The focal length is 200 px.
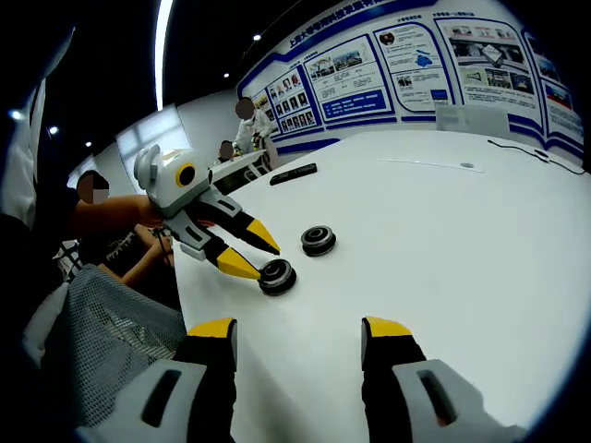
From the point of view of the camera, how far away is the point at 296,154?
10.792 ft

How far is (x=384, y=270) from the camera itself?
0.185 meters

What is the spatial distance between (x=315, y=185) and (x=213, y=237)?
0.321 m

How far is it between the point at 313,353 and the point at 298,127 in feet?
10.583

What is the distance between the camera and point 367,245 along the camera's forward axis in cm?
22.8

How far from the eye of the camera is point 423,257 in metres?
0.178

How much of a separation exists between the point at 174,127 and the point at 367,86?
3.574m

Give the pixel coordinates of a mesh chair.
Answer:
[102,352]

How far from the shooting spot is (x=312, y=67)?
1972 millimetres

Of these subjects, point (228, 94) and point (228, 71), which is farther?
point (228, 94)

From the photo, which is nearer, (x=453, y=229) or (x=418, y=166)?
(x=453, y=229)

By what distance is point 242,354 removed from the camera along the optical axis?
14.7cm

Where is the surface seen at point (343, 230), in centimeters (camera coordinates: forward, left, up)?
(27.3, -6.2, -0.2)

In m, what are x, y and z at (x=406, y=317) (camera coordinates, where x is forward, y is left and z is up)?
(0.133, -0.089, -0.073)

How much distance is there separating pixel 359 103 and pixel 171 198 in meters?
2.445

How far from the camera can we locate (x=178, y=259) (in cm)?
36.2

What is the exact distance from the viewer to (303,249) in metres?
0.262

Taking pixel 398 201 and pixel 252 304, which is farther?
pixel 398 201
